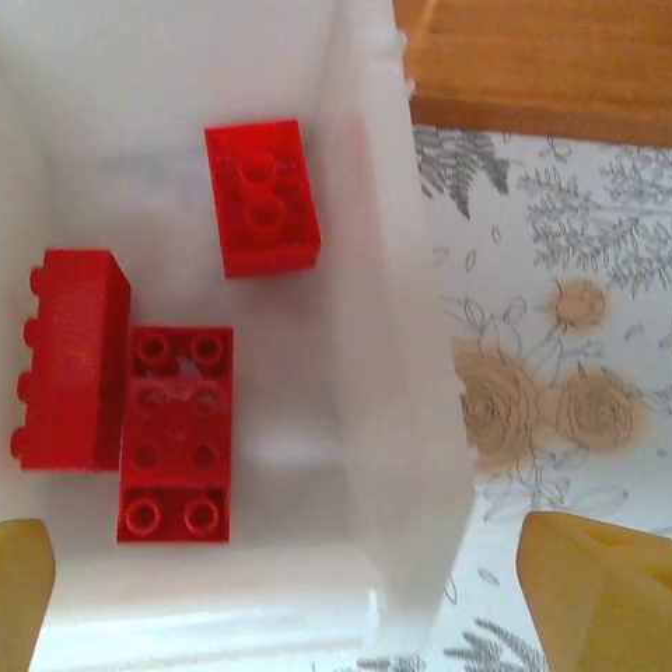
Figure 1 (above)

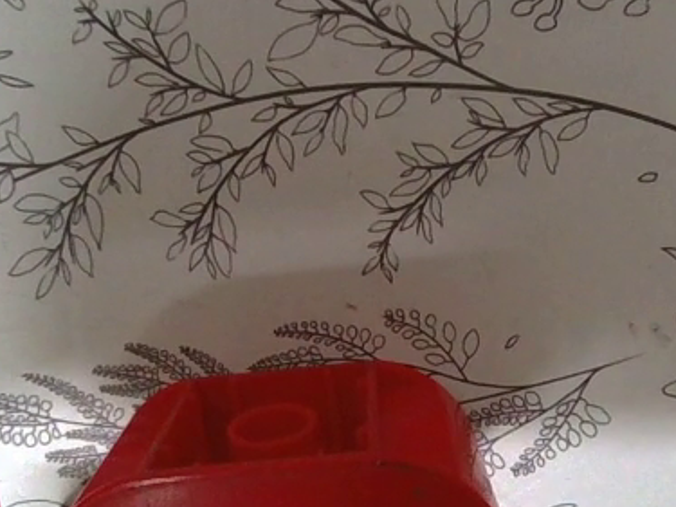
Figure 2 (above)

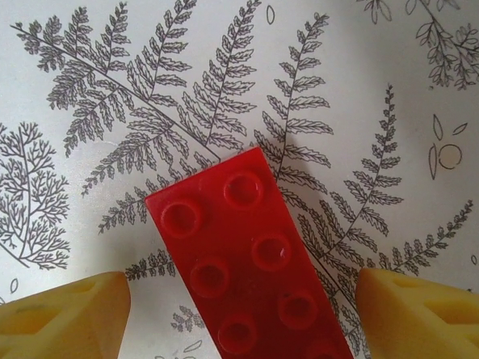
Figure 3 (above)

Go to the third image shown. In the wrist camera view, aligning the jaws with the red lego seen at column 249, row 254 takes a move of 0.1 centimetres to the right and 1.9 centimetres up.
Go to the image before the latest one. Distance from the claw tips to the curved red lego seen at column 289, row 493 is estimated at 0.9 centimetres.
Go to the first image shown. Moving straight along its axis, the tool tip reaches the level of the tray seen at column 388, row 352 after 4.2 centimetres.
